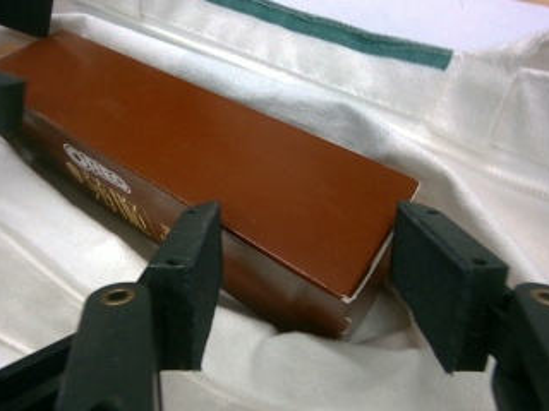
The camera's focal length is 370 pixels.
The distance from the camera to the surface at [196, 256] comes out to 7.1 centimeters.
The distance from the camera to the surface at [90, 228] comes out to 15.4 centimeters.
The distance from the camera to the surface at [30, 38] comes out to 18.7 centimeters.
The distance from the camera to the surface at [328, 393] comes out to 11.6 centimeters.
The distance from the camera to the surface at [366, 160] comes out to 11.4 centimeters.
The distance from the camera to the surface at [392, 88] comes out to 14.7 centimeters.
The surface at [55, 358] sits 6.0 centimeters from the camera.
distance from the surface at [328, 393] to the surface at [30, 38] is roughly 21.3 centimeters
